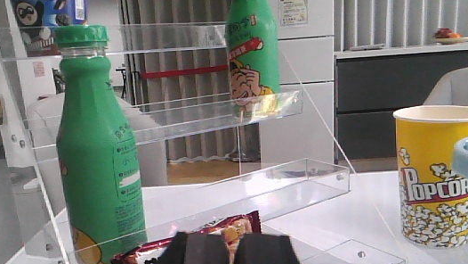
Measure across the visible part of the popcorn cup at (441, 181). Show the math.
Physical size: about 20.0 cm
Endpoints: (440, 248), (444, 105)
Apparent size = sqrt((444 - 440)^2 + (248 - 105)^2) = 143 px
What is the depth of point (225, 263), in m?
0.10
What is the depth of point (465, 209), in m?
0.57
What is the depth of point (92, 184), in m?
0.36
